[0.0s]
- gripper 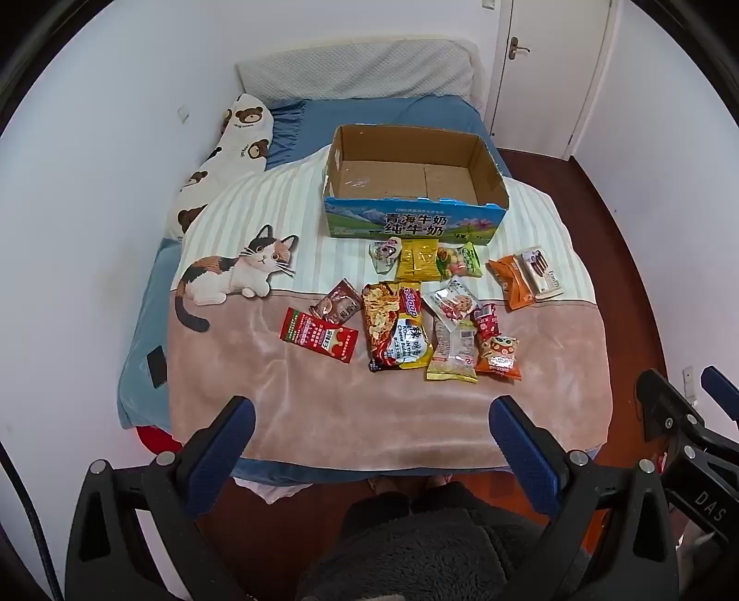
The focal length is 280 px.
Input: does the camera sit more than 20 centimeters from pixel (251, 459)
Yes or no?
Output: yes
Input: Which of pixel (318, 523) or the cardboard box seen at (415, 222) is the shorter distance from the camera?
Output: the cardboard box seen at (415, 222)
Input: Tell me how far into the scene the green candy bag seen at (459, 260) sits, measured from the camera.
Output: 56.2 centimeters
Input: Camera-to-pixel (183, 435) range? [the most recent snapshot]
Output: 47.4 centimeters
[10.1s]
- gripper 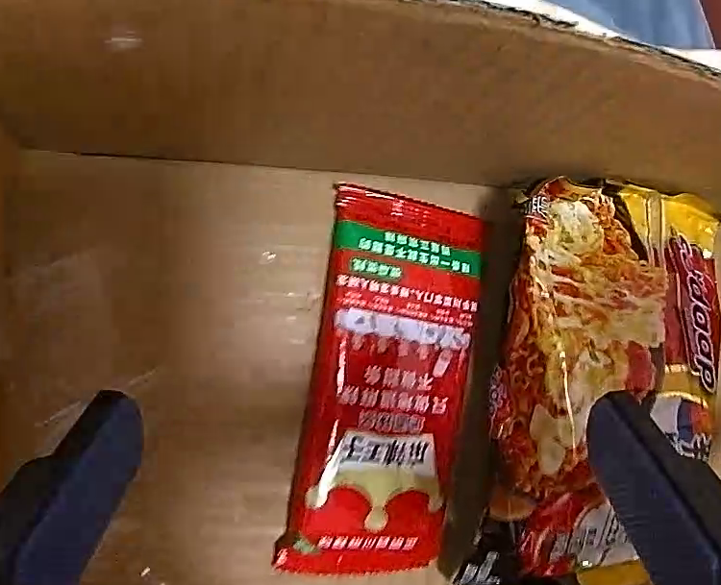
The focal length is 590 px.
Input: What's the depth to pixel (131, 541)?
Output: 18.3 centimeters
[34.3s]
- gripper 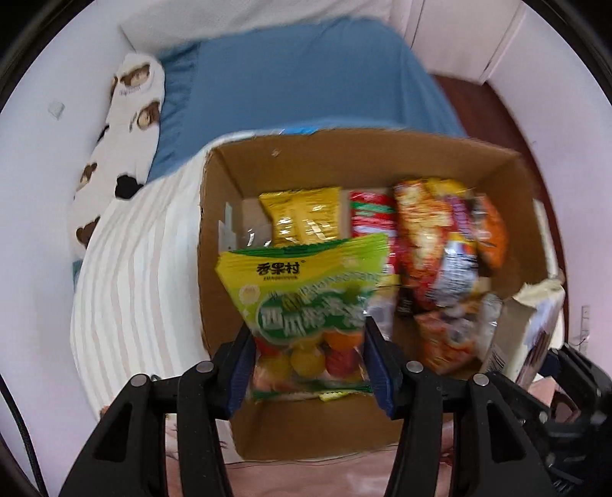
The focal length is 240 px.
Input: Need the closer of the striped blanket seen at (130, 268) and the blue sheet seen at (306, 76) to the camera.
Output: the striped blanket
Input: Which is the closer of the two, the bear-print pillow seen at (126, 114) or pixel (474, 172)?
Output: pixel (474, 172)
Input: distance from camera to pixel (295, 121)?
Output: 74.3 centimeters
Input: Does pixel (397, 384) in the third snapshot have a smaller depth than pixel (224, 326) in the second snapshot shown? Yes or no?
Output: yes
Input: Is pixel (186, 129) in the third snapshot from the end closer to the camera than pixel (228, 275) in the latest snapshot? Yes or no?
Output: no
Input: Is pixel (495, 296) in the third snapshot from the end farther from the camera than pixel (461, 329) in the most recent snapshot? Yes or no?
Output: yes
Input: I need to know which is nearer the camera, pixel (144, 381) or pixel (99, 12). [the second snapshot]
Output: pixel (99, 12)
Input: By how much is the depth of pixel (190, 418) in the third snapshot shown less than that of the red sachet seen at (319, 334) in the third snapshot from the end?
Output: 48.7 centimeters
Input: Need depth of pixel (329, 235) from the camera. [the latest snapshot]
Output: 24.4 centimeters
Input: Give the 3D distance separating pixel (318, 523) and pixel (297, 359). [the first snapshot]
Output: 96.8 centimeters
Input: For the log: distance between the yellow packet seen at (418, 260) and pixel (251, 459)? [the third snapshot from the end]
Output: 51.0 centimeters
